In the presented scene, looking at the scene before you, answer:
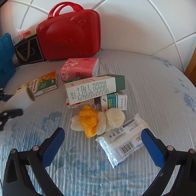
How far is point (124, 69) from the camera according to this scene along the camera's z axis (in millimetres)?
344

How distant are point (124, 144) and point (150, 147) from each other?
86 mm

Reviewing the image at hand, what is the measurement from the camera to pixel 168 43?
1.192 ft

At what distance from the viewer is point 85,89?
7.37 inches

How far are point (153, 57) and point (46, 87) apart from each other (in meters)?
0.55

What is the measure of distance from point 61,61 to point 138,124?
435 millimetres

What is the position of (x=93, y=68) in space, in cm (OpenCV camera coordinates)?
(-1.3, -8.9, 27.2)

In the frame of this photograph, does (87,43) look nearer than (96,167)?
No

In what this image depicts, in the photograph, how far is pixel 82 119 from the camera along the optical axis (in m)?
0.19

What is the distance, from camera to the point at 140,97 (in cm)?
25.4

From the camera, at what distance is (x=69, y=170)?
14.2 centimetres

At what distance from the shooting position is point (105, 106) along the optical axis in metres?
0.20

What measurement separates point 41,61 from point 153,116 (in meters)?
0.61

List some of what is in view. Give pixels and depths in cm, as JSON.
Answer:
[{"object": "tabletop", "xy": [147, 84], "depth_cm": 29.0}, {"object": "orange dress", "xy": [96, 120], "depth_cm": 17.7}, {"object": "barcode", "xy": [127, 147], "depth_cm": 15.3}]

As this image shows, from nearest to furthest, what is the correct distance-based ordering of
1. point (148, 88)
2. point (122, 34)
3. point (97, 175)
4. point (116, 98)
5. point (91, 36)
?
point (97, 175) < point (116, 98) < point (148, 88) < point (91, 36) < point (122, 34)

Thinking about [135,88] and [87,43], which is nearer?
[135,88]

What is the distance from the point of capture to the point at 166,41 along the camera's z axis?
1.174ft

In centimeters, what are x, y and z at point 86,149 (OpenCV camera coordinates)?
(-2.6, 10.9, 17.3)
